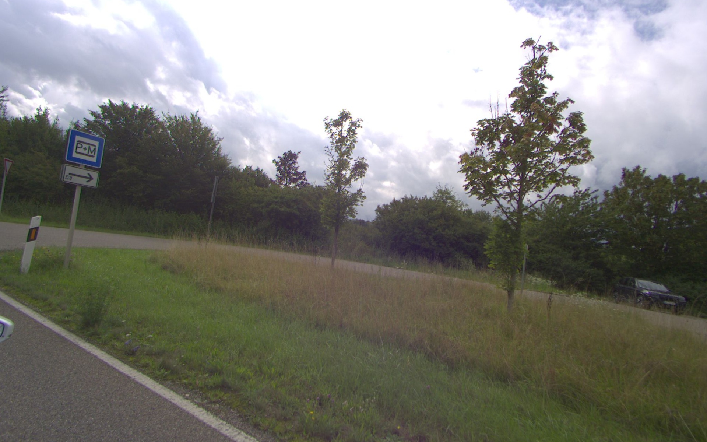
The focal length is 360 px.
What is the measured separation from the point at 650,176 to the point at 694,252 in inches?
232

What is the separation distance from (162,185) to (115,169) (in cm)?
321

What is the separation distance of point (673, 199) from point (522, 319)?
27.2 meters

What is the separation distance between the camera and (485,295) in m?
10.00

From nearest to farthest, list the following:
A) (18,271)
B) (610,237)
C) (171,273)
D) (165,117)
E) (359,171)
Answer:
(18,271)
(171,273)
(359,171)
(165,117)
(610,237)

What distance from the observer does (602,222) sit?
83.9 ft

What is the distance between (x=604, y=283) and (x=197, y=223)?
1113 inches

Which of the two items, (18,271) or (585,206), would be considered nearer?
(18,271)

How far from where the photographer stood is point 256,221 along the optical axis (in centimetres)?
2664

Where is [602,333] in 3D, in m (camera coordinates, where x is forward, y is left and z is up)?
(6.82, -4.65, -1.85)

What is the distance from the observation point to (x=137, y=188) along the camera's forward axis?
24.0m

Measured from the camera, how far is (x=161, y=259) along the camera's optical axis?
32.0 feet

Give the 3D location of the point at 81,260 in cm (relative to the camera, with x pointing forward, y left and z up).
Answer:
(756, 569, -60)

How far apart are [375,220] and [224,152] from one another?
12.7 metres

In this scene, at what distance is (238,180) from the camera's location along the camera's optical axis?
28232mm

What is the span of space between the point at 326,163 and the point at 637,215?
27738 millimetres

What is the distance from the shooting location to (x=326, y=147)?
41.2ft

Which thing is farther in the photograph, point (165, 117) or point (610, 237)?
point (610, 237)

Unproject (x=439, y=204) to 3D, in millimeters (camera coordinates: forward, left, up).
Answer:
(27798, -6474, 1908)

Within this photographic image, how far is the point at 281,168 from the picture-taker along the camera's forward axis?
117ft

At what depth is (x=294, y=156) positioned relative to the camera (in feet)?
116

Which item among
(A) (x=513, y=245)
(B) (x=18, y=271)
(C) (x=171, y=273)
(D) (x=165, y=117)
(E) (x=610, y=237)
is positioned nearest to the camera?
(B) (x=18, y=271)

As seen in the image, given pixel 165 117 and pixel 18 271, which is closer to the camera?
pixel 18 271
